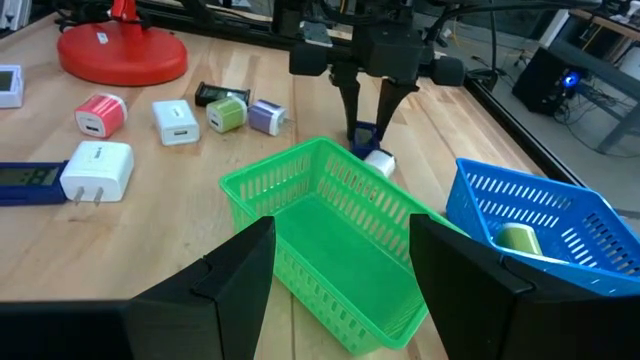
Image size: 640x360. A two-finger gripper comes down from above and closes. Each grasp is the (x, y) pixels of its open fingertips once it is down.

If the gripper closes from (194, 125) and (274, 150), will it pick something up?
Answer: No

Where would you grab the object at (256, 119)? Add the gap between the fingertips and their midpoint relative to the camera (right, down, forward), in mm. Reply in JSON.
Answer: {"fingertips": [[204, 115], [281, 137]], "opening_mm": 90, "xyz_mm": [-85, -56, 365]}

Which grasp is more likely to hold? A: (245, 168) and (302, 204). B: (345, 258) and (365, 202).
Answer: A

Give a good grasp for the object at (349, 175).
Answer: [[210, 245], [266, 220]]

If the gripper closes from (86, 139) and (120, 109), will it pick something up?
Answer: Yes

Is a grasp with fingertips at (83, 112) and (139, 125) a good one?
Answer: Yes

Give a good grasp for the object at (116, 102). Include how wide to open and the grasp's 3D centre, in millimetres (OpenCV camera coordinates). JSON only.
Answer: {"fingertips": [[54, 125], [140, 130]], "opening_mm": 72, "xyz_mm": [-211, -46, 310]}

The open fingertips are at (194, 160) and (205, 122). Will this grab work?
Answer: No

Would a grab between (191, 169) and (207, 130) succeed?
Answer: No

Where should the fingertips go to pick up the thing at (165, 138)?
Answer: [[171, 155], [198, 109]]

